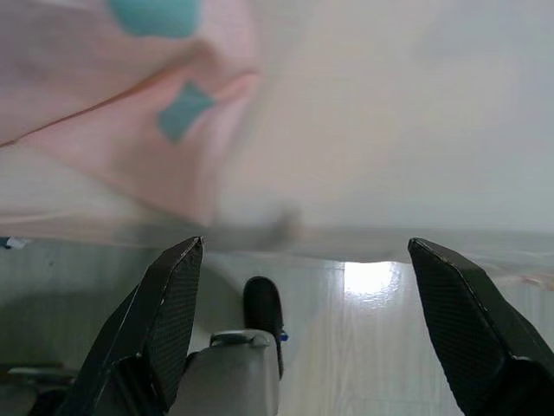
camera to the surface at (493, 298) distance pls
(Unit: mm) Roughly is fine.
77 millimeters
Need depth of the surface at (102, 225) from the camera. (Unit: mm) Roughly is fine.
269 millimeters
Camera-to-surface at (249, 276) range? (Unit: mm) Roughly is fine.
687 millimeters
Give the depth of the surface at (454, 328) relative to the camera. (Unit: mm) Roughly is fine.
82 millimeters
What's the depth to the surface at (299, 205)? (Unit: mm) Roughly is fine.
262 millimeters
